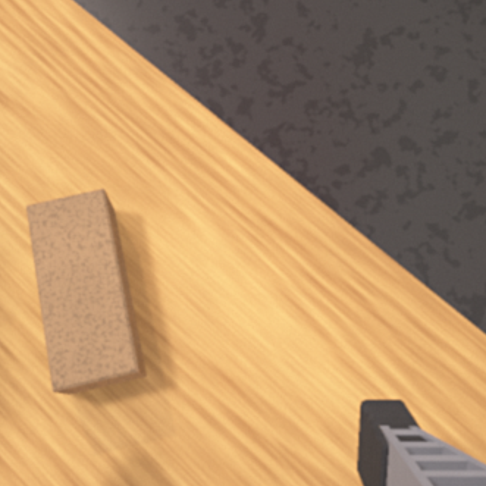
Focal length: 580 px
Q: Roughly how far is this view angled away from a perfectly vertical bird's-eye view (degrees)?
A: 17
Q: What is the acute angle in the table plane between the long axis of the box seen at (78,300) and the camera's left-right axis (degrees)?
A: 76
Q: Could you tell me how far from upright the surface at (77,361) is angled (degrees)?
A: 90
